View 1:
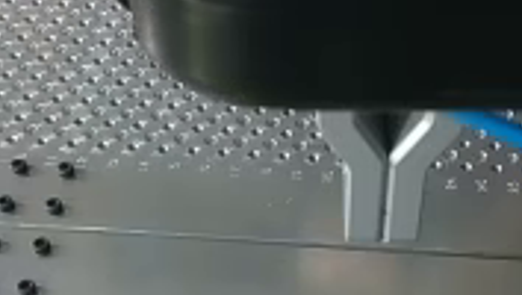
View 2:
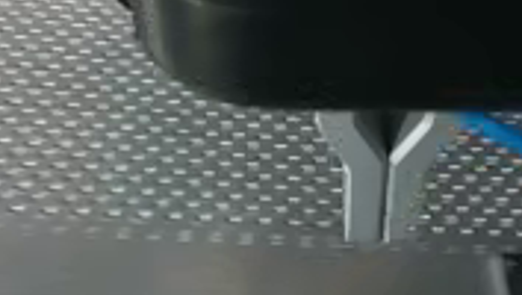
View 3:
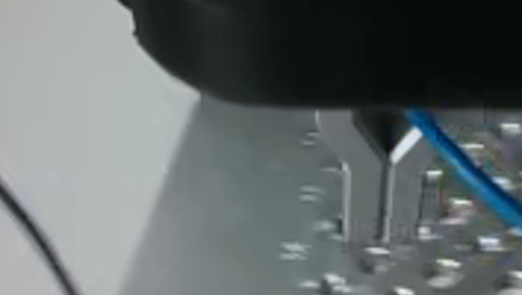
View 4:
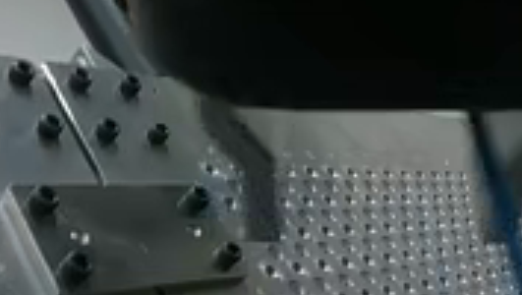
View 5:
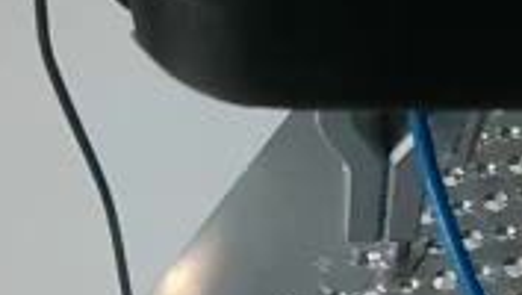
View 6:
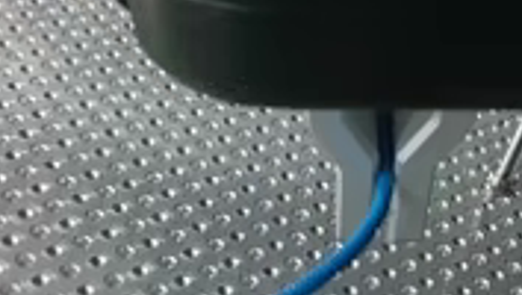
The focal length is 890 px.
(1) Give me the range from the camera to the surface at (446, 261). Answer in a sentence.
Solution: By my estimate, the surface at (446, 261) is 18.5 in from the camera.
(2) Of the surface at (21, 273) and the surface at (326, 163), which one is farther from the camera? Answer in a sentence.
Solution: Measured from the camera, the farther of the surface at (326, 163) and the surface at (21, 273) is the surface at (326, 163).
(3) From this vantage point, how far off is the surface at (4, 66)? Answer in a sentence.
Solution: Relative to the camera, the surface at (4, 66) sits at a depth of 20.8 in.
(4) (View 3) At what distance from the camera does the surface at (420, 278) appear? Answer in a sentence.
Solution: The range from the camera to the surface at (420, 278) is 9.6 in.
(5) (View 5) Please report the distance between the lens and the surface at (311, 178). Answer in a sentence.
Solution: The surface at (311, 178) is at a depth of 14.3 in.
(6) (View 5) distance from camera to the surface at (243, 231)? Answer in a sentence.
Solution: From the lens, the surface at (243, 231) is about 14.0 in away.
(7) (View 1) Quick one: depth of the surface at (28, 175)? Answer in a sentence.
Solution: The distance between the lens and the surface at (28, 175) is 22.9 in.
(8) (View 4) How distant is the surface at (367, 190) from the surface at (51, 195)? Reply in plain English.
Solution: Straight-line distance, the surface at (51, 195) to the surface at (367, 190): 9.1 in.
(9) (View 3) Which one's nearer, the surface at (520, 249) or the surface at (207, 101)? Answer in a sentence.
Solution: Weighing the surface at (520, 249) against the surface at (207, 101) for camera distance, the nearer is the surface at (520, 249).
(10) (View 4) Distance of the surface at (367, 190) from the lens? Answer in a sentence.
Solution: Measured from the camera, the surface at (367, 190) is 20.5 in away.
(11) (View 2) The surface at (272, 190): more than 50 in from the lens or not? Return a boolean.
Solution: False
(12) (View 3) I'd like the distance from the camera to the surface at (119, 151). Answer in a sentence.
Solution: Along the camera's viewing axis, the surface at (119, 151) is 11.9 in out.
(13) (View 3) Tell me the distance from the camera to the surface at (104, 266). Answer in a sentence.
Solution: Relative to the camera, the surface at (104, 266) sits at a depth of 10.9 in.
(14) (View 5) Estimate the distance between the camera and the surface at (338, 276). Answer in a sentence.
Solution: The depth at the surface at (338, 276) is 13.6 in.
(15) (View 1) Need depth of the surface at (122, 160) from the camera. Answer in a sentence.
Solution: The surface at (122, 160) appears at a camera distance of 23.2 in.
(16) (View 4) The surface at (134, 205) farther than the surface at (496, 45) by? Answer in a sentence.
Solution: The depth of the surface at (134, 205) minus the depth of the surface at (496, 45) comes out to 11.2 in.
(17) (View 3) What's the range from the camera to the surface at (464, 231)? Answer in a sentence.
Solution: The range from the camera to the surface at (464, 231) is 9.8 in.
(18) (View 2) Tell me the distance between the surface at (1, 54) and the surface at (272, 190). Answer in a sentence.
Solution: The distance from the surface at (1, 54) to the surface at (272, 190) is 9.4 in.
